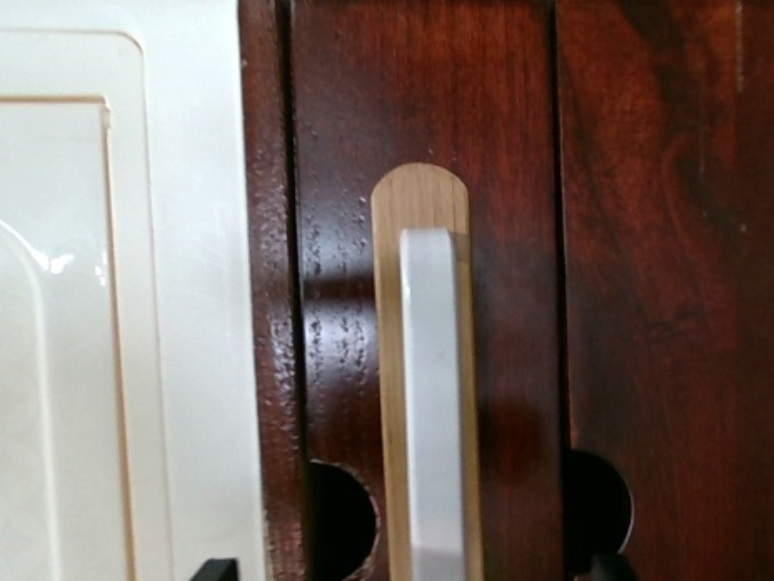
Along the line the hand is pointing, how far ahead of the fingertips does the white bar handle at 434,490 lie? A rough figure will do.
Roughly 1 cm.
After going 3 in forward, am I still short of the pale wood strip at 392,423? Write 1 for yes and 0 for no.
0
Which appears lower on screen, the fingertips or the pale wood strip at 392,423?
The fingertips.
